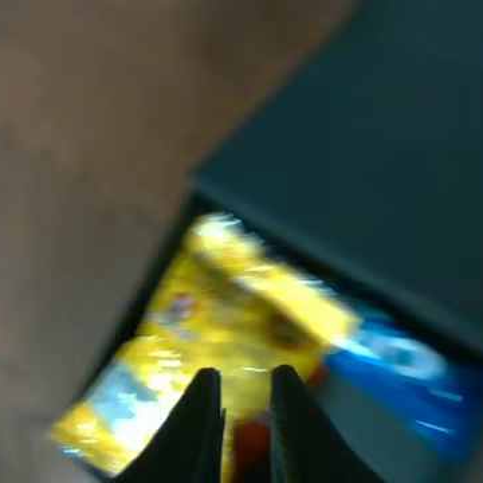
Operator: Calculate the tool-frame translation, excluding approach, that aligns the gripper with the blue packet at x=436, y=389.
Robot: 10.2 cm to the right, 9.5 cm down
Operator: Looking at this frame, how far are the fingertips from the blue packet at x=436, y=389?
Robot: 17.3 cm
